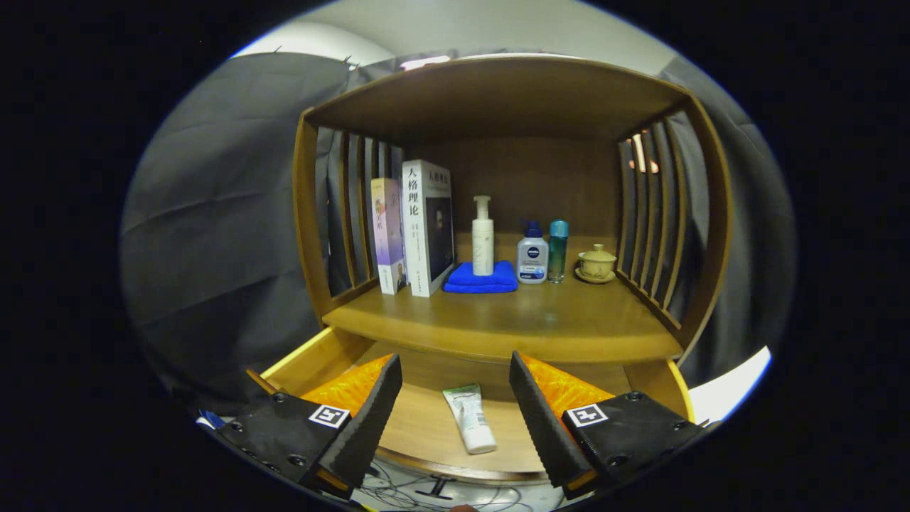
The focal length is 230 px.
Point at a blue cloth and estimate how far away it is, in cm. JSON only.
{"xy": [466, 283], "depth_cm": 41.6}
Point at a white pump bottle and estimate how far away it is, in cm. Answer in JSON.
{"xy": [481, 225], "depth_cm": 44.2}
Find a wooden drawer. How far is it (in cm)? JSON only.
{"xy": [301, 374], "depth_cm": 23.8}
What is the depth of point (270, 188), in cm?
61.8
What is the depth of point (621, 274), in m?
0.416
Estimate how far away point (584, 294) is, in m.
0.369
